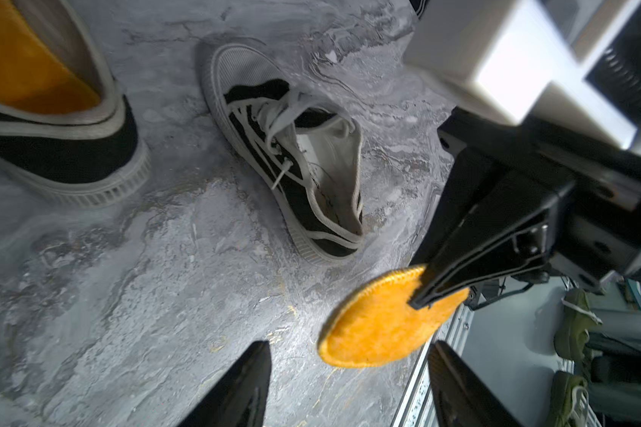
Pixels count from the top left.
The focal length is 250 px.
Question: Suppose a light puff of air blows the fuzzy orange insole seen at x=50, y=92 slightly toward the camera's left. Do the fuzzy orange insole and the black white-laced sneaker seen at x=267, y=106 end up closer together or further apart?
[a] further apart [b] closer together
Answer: a

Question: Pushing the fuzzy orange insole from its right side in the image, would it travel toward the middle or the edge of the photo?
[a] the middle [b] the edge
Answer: b

